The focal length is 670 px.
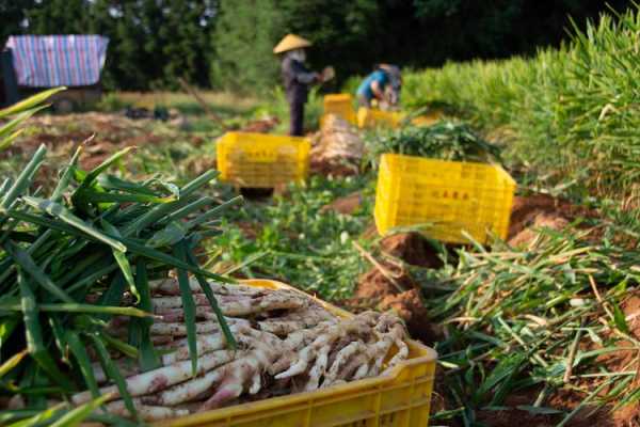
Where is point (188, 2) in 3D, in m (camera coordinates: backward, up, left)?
(-28.80, 9.05, 5.66)

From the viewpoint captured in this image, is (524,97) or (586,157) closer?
(586,157)

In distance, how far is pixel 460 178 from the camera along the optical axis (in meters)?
4.50

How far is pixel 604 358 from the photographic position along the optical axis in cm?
273

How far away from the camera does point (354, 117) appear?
11148 mm

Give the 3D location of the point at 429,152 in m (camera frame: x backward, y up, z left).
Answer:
(-5.45, 0.50, -0.89)

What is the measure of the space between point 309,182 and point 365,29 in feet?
50.3

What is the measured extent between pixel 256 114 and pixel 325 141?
8727mm

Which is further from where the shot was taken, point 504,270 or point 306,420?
point 504,270

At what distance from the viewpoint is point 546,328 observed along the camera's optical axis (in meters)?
2.93

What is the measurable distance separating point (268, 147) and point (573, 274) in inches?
163

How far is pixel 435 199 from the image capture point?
449 cm

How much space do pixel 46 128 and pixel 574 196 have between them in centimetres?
802

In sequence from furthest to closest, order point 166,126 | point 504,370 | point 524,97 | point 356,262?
point 166,126 > point 524,97 > point 356,262 > point 504,370

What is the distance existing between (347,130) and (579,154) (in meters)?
4.28

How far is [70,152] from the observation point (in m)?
7.81

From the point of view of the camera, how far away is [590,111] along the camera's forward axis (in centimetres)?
412

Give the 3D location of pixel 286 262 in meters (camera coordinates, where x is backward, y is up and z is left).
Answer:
(-4.32, -0.31, 0.22)

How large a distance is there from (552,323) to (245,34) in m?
22.6

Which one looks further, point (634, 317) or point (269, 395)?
point (634, 317)

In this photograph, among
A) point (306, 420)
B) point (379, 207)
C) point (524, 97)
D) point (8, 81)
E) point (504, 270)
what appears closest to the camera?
point (306, 420)

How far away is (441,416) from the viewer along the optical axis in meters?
2.48

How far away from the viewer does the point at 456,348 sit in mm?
3193
